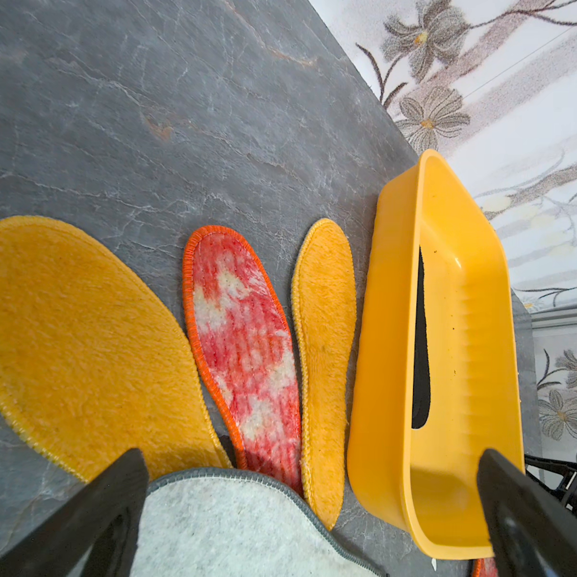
lateral gap from the gripper to the orange-yellow insole at column 78, row 343: left by 11.5 cm
the red-orange speckled insole at column 235, row 315 left/right of gripper: left
the red-orange speckled insole at column 235, row 315 ahead of fingertips along the tool axis: 12.3 cm
